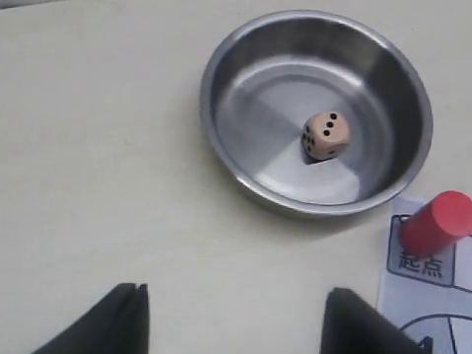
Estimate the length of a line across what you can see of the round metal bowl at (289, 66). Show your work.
Physical size ≈ 17.4 cm
Edge pixels: (201, 113), (431, 113)
Apparent size = 431 - 201 = 230 px
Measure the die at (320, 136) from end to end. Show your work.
Physical size ≈ 4.0 cm
Edge pixels: (302, 143), (349, 127)
Apparent size = √((349 - 302)² + (143 - 127)²) = 50 px
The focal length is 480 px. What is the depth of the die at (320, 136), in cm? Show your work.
Distance = focal length × physical size / apparent size = 480 × 4.0 / 50 = 38.4 cm
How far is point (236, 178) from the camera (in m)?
0.34
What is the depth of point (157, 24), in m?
0.44
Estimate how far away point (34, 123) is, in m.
0.39
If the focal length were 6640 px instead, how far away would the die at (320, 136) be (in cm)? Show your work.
Distance = focal length × physical size / apparent size = 6640 × 4.0 / 50 = 531.2 cm
